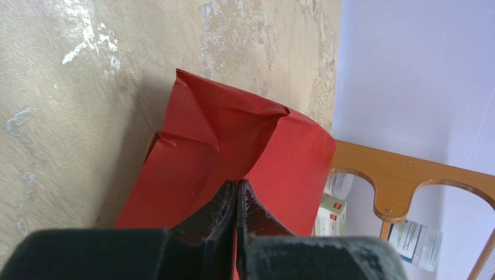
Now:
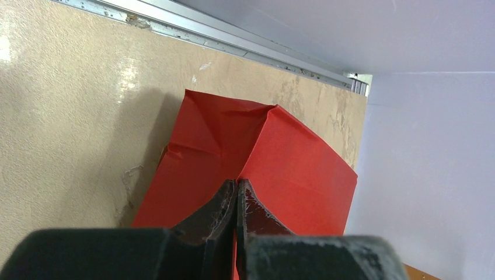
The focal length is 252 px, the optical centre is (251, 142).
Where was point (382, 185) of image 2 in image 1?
[367, 76]
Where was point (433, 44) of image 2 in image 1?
out of view
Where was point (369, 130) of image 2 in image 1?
[349, 13]
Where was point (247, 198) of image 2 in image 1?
on the gripper
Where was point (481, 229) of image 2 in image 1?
[469, 103]
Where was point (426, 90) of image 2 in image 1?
out of view
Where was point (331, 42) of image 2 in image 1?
out of view
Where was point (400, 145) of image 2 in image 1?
[385, 25]
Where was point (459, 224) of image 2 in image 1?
[447, 102]
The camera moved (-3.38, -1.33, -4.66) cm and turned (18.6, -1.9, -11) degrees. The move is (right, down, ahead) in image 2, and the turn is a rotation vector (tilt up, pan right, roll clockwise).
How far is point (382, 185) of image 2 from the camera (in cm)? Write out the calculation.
Match in image 1: (367, 76)
Lens distortion: small
Without the rotation = (367, 76) rotated by (-18.6, 1.9, 11) degrees = (378, 182)
Parallax in x = 378 - 382 = -4 px, too small to triangulate
Estimated depth ≈ 52.5 cm
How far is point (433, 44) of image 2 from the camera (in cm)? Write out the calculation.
Match in image 1: out of view, so can't triangulate
Estimated depth ≈ 30.9 cm
